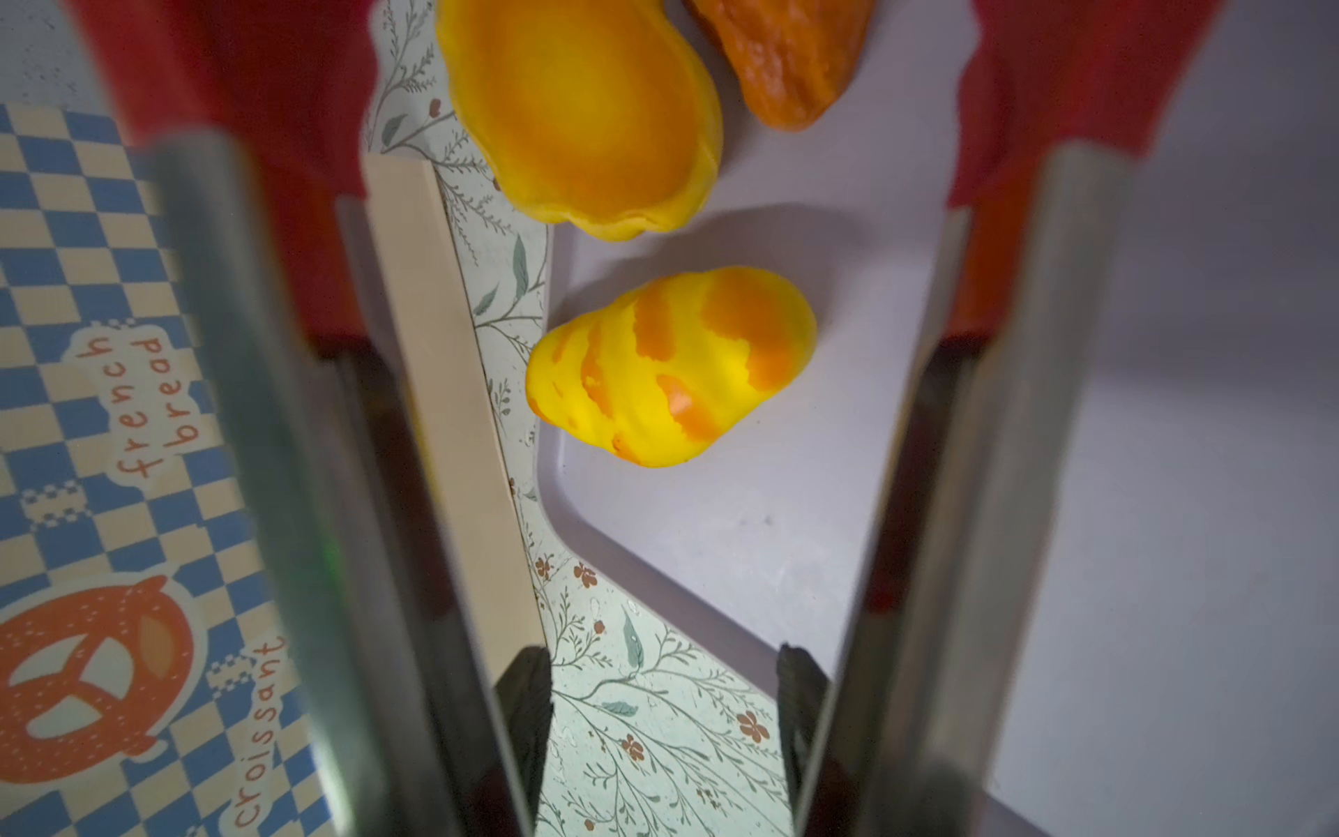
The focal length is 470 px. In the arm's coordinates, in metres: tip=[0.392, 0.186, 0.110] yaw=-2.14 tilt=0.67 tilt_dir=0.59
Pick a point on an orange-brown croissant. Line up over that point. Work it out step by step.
Orange-brown croissant: pixel (790, 58)
Spot straight below the gripper: (809, 510)
Gap right in the picture ≈ -0.004 m
Gap up in the picture ≈ 0.125 m
Picture right, in the arm's axes = (cos(yaw), sin(yaw)) = (cos(-2.14), sin(-2.14)) = (-0.539, -0.842)
Picture up, in the arm's axes = (-sin(yaw), cos(yaw)) = (0.842, -0.539)
Move = gap right · picture right + gap up · picture up = -0.004 · (-0.539, -0.842) + 0.125 · (0.842, -0.539) = (0.107, -0.064) m
Goal = tip + move = (0.392, 0.186) + (0.107, -0.064) = (0.499, 0.122) m
Distance to move = √(0.107² + (-0.064)²) = 0.125 m
Lined up already (within 0.02 m)? 0.125 ≥ 0.02, so no
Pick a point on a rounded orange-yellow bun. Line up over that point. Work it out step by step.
Rounded orange-yellow bun: pixel (579, 109)
Spot straight below the gripper: (809, 510)
Gap right in the picture ≈ -0.058 m
Gap up in the picture ≈ 0.118 m
Picture right, in the arm's axes = (cos(yaw), sin(yaw)) = (cos(-2.14), sin(-2.14)) = (-0.539, -0.842)
Picture up, in the arm's axes = (-sin(yaw), cos(yaw)) = (0.842, -0.539)
Move = gap right · picture right + gap up · picture up = -0.058 · (-0.539, -0.842) + 0.118 · (0.842, -0.539) = (0.131, -0.015) m
Goal = tip + move = (0.392, 0.186) + (0.131, -0.015) = (0.523, 0.171) m
Distance to move = √(0.131² + (-0.015)²) = 0.132 m
Lined up already (within 0.02 m)? 0.132 ≥ 0.02, so no
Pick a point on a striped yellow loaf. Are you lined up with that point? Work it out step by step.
Striped yellow loaf: pixel (670, 370)
Spot straight below the gripper: (809, 510)
Gap right in the picture ≈ -0.033 m
Gap up in the picture ≈ 0.049 m
Picture right, in the arm's axes = (cos(yaw), sin(yaw)) = (cos(-2.14), sin(-2.14)) = (-0.539, -0.842)
Picture up, in the arm's axes = (-sin(yaw), cos(yaw)) = (0.842, -0.539)
Move = gap right · picture right + gap up · picture up = -0.033 · (-0.539, -0.842) + 0.049 · (0.842, -0.539) = (0.059, 0.001) m
Goal = tip + move = (0.392, 0.186) + (0.059, 0.001) = (0.451, 0.187) m
Distance to move = √(0.059² + 0.001²) = 0.059 m
Lined up (within 0.02 m)? 0.059 ≥ 0.02, so no
